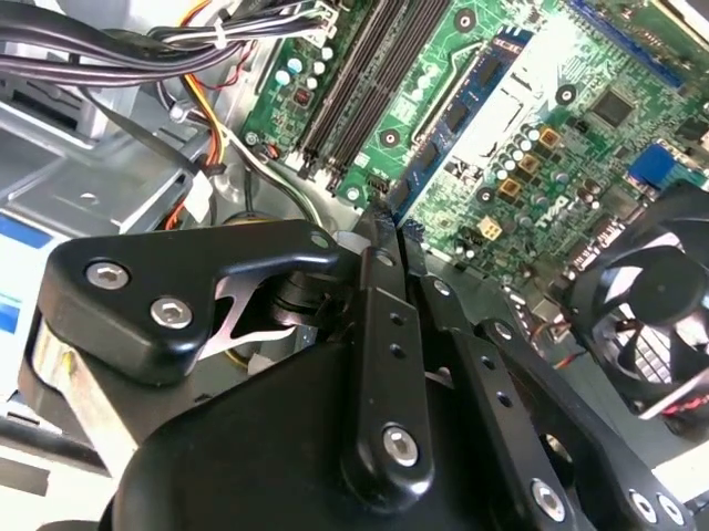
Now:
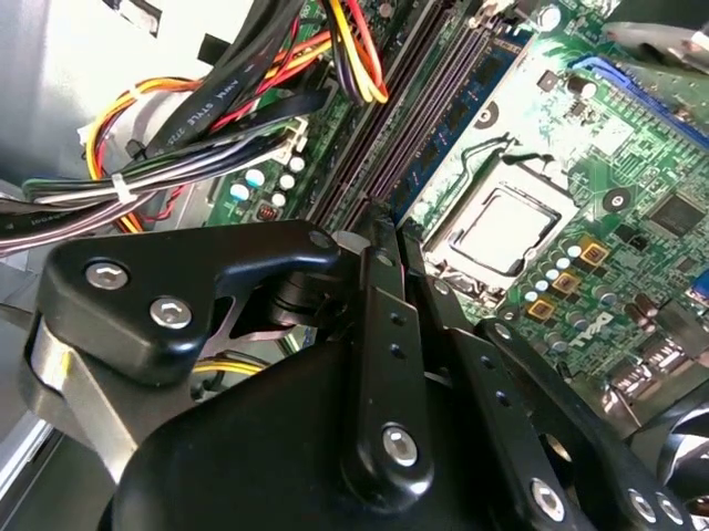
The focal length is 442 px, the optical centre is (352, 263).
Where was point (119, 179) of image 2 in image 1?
[218, 26]
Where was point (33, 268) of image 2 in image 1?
[114, 147]
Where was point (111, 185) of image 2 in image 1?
[213, 29]
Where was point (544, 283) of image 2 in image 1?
[512, 163]
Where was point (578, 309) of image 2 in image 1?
[541, 191]
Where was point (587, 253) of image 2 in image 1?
[544, 137]
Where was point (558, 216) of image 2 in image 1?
[521, 105]
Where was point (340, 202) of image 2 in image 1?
[357, 91]
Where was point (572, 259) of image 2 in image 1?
[533, 143]
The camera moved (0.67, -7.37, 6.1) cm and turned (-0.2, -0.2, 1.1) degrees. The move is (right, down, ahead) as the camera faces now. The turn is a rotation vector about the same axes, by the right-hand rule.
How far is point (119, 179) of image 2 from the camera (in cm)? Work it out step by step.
Same point in image 1: (218, 26)
Lens distortion: small
Without the rotation = (218, 26) rotated by (0.2, 0.2, -1.1) degrees = (215, 27)
Shift in y = 27 − 179 = -152 px
Pixels from centre = 27 − 263 = -236 px
Depth = (focal length × move down − pixels from centre × move ahead) / shift = (442 × (-7.37) − (-236) × 6.1) / (-152) = (-3257.54 − (-1439.6)) / (-152) = -1817.94 / (-152) = 12.0 cm
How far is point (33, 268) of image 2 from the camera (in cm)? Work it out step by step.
Same point in image 1: (114, 147)
Lens distortion: small
Without the rotation = (114, 147) rotated by (0.2, 0.2, -1.1) degrees = (114, 150)
Shift in y = 150 − 268 = -118 px
Pixels from centre = 150 − 263 = -113 px
Depth = (focal length × move down − pixels from centre × move ahead) / shift = (442 × (-7.37) − (-113) × 6.1) / (-118) = (-3257.54 − (-689.3)) / (-118) = -2568.24 / (-118) = 21.8 cm
